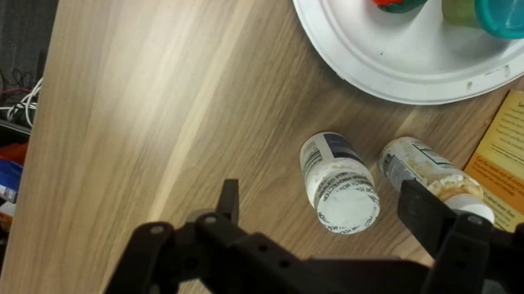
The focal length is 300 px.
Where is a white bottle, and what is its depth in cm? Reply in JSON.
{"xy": [341, 192], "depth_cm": 18.4}
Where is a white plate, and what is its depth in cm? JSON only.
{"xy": [417, 60], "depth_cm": 22.8}
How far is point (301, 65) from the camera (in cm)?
23.5
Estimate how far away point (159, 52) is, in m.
0.234
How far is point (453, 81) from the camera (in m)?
0.219
